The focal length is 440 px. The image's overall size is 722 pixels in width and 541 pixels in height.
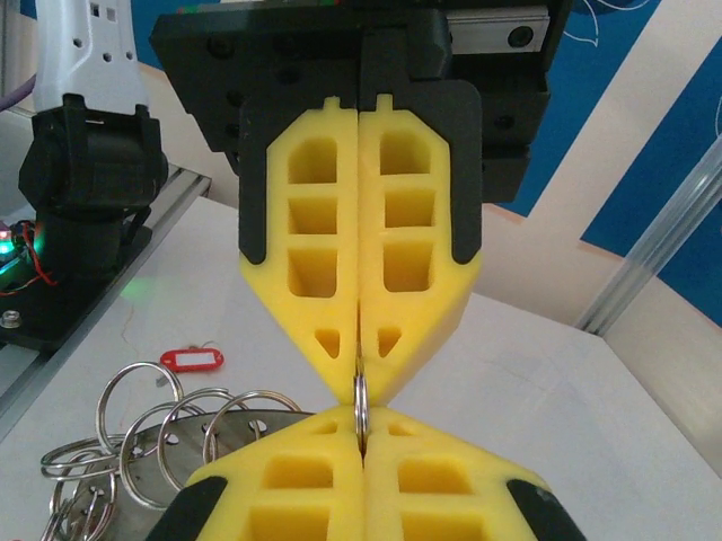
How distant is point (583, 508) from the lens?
0.39m

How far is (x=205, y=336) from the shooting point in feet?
1.28

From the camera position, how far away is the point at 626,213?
736mm

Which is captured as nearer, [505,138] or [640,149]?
[505,138]

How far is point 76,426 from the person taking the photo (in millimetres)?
276

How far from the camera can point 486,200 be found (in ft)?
0.50

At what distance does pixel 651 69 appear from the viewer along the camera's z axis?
2.049ft

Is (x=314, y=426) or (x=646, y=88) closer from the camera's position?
(x=314, y=426)

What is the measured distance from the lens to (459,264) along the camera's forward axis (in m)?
0.09

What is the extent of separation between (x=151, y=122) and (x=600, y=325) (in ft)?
2.64

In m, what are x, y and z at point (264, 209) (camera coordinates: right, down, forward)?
(-0.020, -0.013, 0.094)

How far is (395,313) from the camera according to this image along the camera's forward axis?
0.09m

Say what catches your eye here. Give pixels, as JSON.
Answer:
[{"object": "keyring", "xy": [186, 450]}]

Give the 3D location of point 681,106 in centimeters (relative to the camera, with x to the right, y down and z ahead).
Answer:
(48.0, -24.4, 65.2)

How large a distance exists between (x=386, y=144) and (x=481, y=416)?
41.0 centimetres

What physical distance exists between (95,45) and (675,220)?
82.3cm

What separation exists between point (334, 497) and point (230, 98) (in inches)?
4.01

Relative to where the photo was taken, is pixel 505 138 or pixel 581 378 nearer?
pixel 505 138
